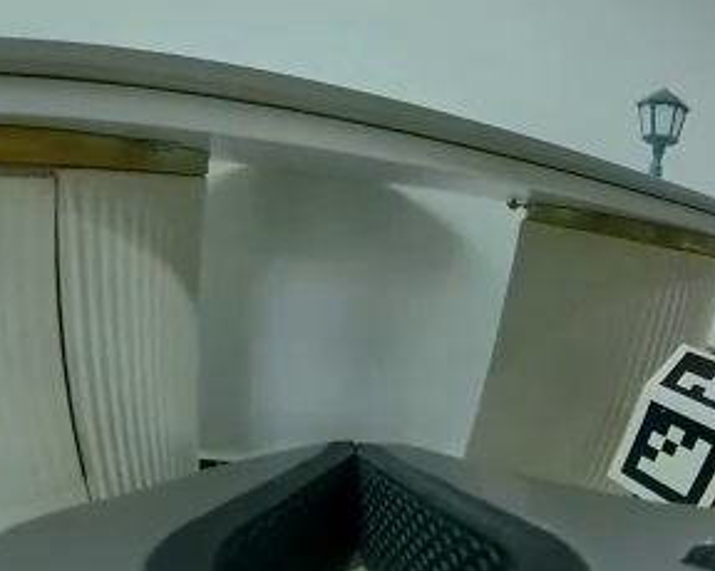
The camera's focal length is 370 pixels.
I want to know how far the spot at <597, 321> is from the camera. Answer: ~36.8 centimeters
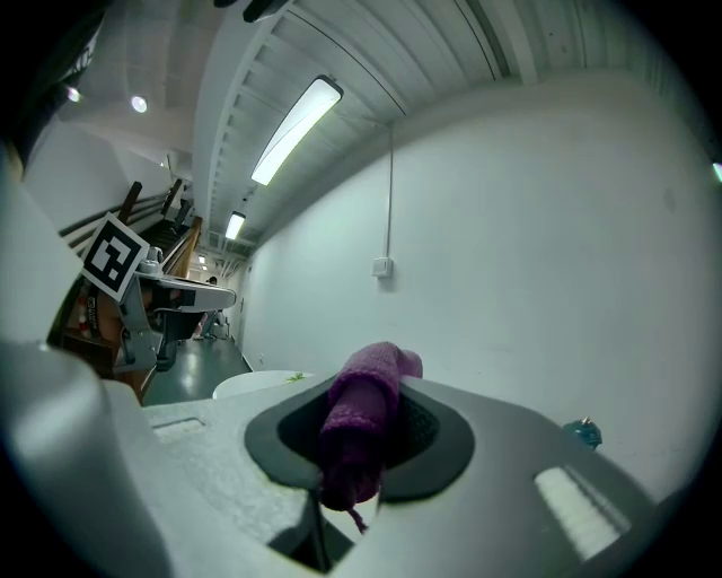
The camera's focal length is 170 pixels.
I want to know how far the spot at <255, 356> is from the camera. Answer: ~203.1 centimeters
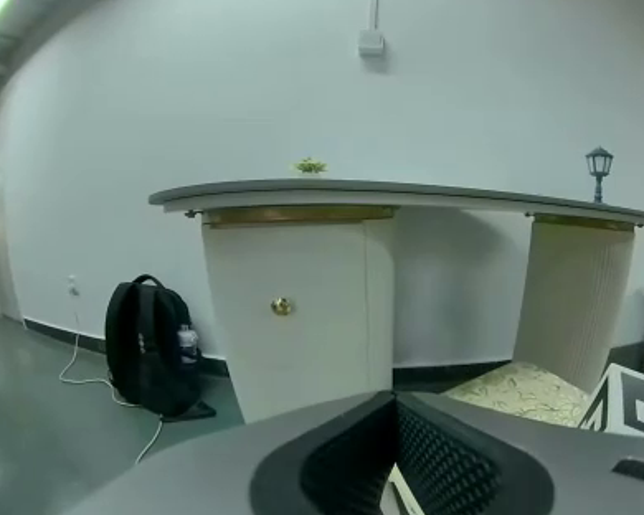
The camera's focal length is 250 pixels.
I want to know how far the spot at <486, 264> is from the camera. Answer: ~79.4 centimeters
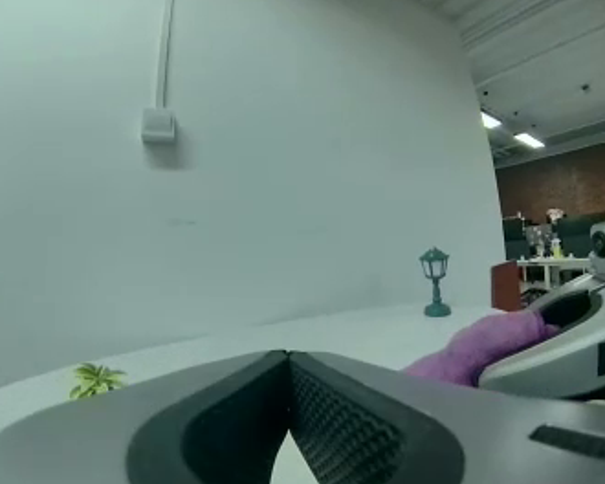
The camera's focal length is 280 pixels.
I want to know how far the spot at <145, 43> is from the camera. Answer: ~63.3 centimeters
